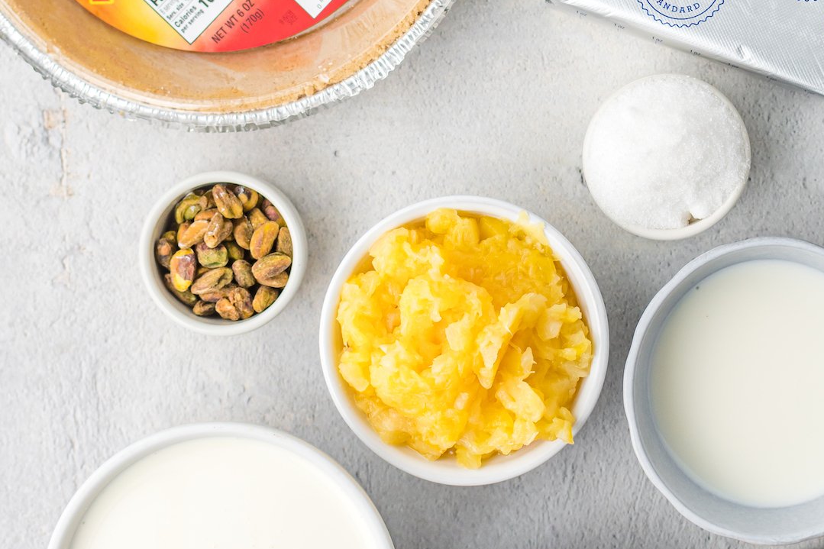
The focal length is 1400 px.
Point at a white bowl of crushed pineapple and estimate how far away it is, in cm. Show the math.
Location: (463, 340)
Opposite edges: (357, 242), (570, 440)
Apparent span = √((570 − 357)² + (440 − 242)²) = 291 px
Actual span ≈ 11.0 cm
Depth = focal length × actual span / apparent span = 1400 × 11.0 / 291 = 52.9 cm
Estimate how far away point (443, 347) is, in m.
0.521
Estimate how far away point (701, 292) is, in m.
0.549
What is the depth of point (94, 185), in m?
0.586
